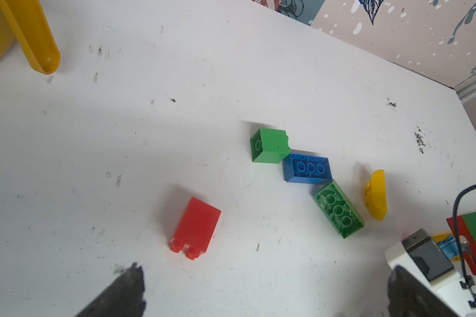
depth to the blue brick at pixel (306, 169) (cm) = 33.3
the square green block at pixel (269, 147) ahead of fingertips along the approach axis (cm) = 20.6
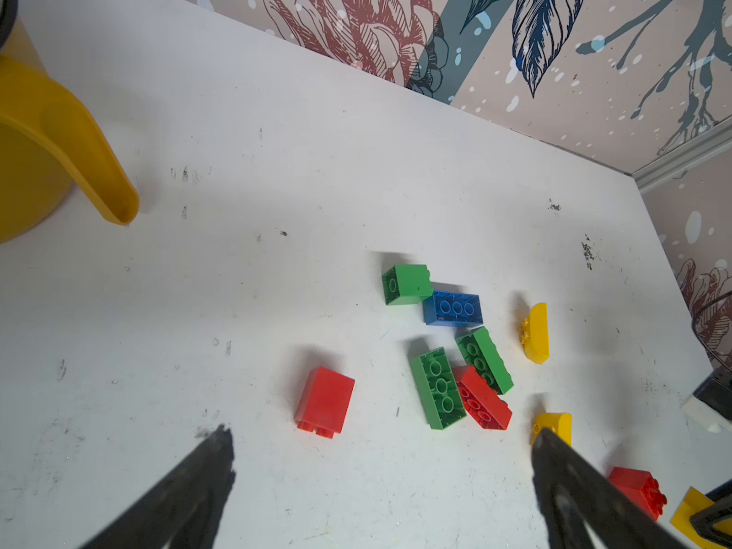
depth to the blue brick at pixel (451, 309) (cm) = 33.3
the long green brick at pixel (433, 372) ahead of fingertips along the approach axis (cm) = 16.6
